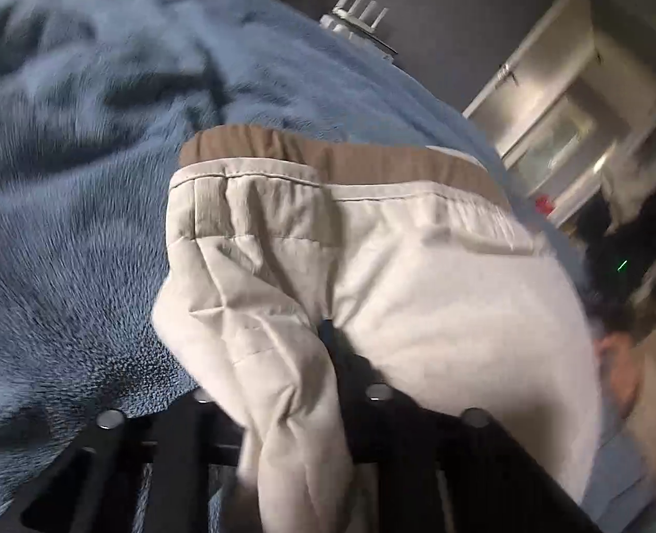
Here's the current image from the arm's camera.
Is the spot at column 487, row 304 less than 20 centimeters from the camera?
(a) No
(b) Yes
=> b
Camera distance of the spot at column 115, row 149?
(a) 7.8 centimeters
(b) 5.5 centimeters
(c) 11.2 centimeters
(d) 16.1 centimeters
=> d
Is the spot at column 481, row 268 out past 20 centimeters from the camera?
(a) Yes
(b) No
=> b
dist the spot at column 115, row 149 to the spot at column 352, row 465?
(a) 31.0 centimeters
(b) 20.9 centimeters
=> b
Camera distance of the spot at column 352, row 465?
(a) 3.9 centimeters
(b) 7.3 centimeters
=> b
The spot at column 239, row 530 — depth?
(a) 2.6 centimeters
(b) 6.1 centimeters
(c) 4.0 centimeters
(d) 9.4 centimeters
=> b
